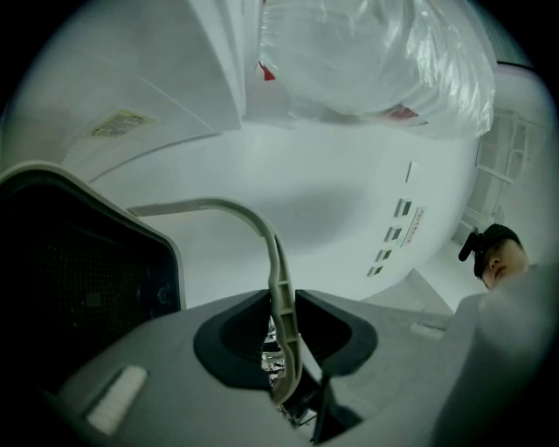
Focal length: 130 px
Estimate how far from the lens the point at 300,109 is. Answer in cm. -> 23.5
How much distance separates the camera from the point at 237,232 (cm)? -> 35.5
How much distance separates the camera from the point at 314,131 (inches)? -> 10.5
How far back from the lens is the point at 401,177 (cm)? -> 36.9
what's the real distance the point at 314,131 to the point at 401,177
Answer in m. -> 0.374
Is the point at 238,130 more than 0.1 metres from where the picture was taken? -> yes
